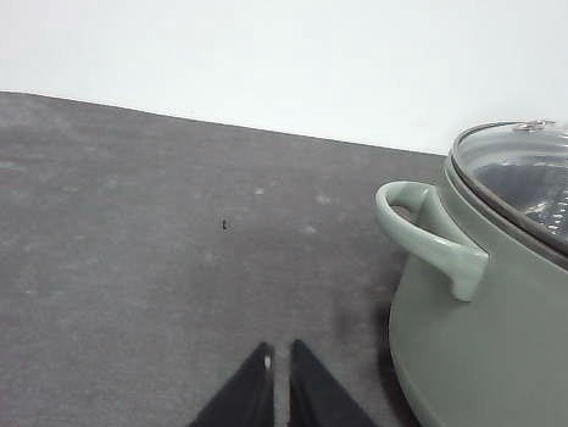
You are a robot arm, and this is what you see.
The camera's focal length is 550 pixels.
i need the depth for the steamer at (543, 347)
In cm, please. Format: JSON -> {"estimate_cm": 20.9}
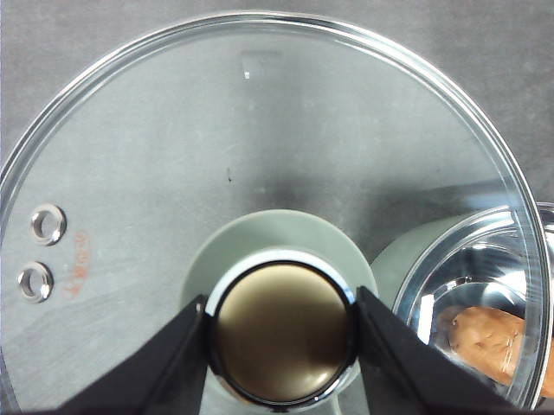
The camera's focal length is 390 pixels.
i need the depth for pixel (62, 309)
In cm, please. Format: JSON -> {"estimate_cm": 40.0}
